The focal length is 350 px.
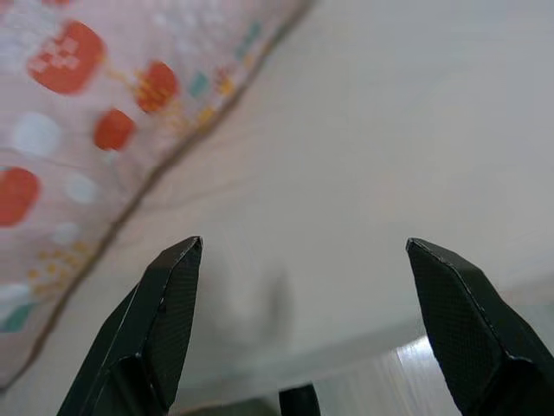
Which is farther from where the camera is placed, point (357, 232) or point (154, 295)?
point (357, 232)

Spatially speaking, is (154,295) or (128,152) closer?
(154,295)

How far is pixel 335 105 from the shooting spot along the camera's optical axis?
33.5 cm

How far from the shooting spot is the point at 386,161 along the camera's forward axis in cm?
31.2

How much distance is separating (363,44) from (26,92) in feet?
0.96

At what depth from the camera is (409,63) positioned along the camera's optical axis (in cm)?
33.9

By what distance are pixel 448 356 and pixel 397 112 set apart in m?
0.28

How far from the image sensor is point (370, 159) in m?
0.32

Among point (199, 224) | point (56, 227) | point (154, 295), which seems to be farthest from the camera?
point (199, 224)

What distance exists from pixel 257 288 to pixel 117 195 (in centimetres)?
13.6

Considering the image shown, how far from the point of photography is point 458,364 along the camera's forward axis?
81 millimetres

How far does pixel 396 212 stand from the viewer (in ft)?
0.97

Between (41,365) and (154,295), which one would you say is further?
(41,365)

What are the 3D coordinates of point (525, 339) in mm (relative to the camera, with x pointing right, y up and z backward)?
(48, -26, -68)

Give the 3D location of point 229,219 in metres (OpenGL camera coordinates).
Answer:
(-0.043, -0.013, -0.314)

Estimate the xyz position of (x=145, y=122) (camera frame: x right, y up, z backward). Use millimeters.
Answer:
(-99, 62, -263)

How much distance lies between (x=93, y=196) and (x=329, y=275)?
192mm

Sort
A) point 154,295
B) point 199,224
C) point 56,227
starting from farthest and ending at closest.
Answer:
point 199,224 → point 56,227 → point 154,295

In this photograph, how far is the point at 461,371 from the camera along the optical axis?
8.0 centimetres

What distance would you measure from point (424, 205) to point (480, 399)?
24.0 centimetres

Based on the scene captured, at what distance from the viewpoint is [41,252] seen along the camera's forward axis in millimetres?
241

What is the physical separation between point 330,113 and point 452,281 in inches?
10.64

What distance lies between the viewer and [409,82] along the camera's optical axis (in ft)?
1.09
